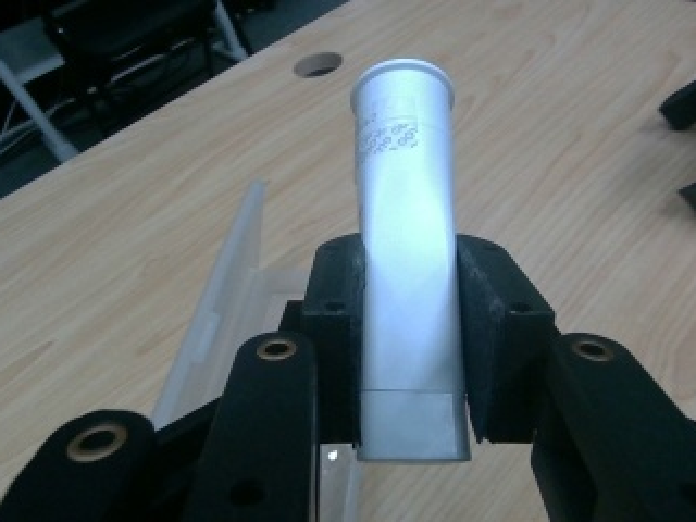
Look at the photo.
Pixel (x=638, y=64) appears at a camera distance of 36 centimeters.
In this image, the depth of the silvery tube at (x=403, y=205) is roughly 10 centimeters.
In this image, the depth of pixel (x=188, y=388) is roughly 16 centimeters.
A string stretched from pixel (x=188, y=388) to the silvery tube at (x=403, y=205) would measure 10 centimeters.
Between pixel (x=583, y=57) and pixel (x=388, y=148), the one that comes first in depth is pixel (x=388, y=148).
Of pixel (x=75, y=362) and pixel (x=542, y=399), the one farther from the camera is pixel (x=75, y=362).
